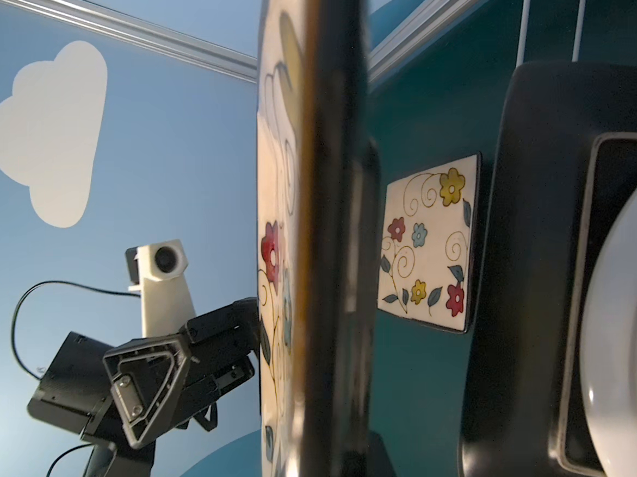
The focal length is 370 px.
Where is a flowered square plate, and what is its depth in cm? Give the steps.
Pixel: (429, 204)
Endpoints: (422, 321), (433, 167)
Apparent span = √((433 − 422)² + (321 − 167)²) = 154 px
Real span ≈ 20.7 cm
Depth = focal length × real span ÷ apparent span = 370 × 20.7 ÷ 154 = 49.7 cm
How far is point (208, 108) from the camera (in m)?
0.748
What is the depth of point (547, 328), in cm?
16.0
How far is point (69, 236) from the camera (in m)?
0.662
